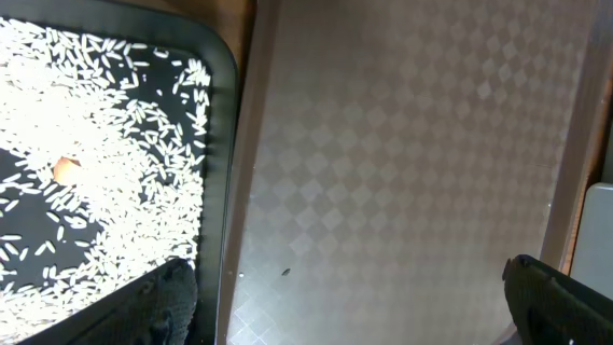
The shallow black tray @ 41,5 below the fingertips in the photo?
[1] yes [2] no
[2]

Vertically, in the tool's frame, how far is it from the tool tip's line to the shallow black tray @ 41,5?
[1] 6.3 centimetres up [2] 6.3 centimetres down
[1]

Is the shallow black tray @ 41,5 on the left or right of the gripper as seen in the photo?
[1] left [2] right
[1]

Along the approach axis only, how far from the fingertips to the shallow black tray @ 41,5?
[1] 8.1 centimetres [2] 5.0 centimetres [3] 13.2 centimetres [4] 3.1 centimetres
[1]

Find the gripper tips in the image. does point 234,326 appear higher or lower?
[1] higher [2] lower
[2]

